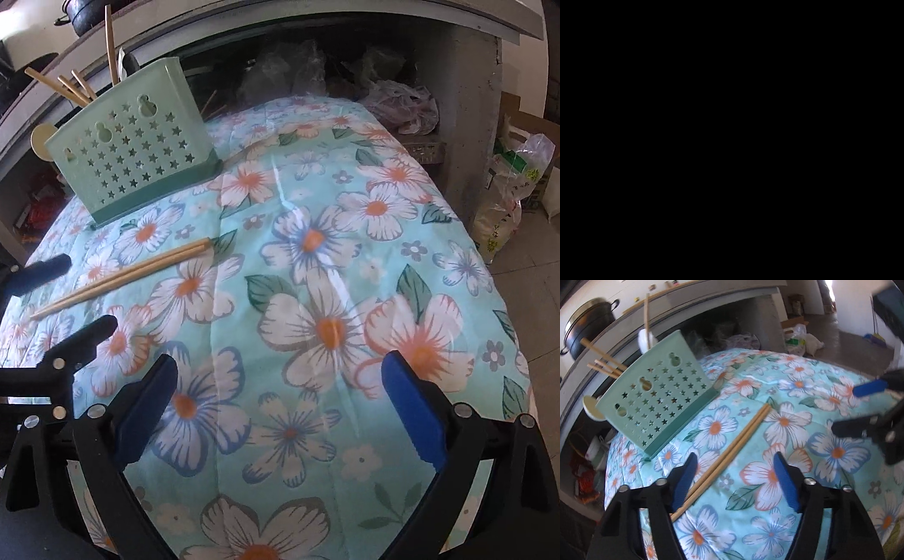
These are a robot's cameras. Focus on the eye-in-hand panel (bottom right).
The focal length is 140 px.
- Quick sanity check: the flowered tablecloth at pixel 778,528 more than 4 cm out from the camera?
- Yes
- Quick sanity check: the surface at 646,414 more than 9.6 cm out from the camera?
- Yes
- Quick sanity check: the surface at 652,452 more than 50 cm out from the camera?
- No
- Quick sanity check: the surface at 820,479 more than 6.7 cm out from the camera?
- Yes
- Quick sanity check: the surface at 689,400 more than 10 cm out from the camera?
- Yes
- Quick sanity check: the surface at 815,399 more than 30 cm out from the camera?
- No
